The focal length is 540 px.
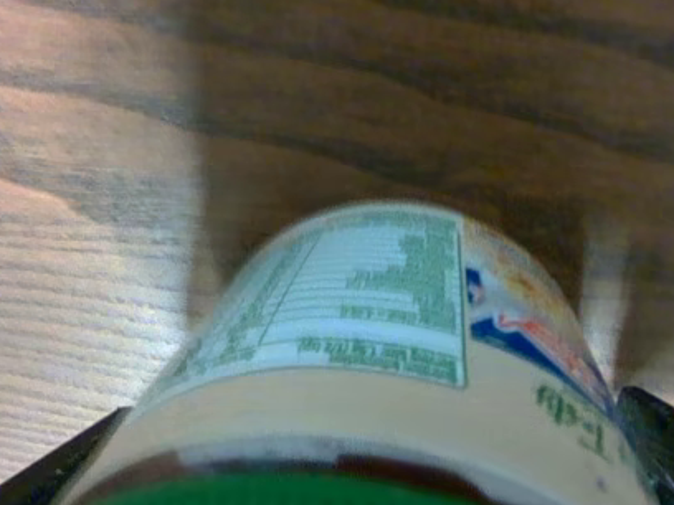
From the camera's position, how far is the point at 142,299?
108mm

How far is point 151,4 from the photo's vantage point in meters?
0.085

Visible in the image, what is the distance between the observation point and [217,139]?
0.092 meters

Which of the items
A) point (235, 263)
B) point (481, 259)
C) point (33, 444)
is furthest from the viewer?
point (33, 444)

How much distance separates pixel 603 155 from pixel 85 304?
101 mm

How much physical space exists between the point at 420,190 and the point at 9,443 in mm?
116

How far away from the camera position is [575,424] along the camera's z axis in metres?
0.059

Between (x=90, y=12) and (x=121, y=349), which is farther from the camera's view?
(x=121, y=349)

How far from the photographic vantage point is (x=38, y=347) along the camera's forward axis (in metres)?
0.118

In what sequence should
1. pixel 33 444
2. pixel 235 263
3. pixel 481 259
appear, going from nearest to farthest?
pixel 481 259, pixel 235 263, pixel 33 444

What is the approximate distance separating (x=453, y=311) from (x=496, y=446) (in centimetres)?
1.9

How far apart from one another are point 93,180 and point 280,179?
35 millimetres

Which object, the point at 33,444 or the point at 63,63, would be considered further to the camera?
the point at 33,444

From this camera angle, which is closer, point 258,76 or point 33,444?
point 258,76

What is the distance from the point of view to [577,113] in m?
0.080

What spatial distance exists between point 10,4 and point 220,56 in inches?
1.39

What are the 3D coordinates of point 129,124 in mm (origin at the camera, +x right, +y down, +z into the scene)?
(-35, -22, 93)

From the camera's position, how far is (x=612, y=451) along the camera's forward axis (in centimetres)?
6.0

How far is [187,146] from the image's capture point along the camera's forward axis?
0.093 metres

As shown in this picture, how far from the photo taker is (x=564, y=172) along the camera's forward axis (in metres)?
0.084

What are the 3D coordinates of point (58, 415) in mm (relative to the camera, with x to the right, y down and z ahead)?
(-63, 37, 125)

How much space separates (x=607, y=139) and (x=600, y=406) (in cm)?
4.1

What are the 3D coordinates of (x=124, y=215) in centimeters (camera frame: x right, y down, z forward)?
(-3.9, -0.7, 10.1)
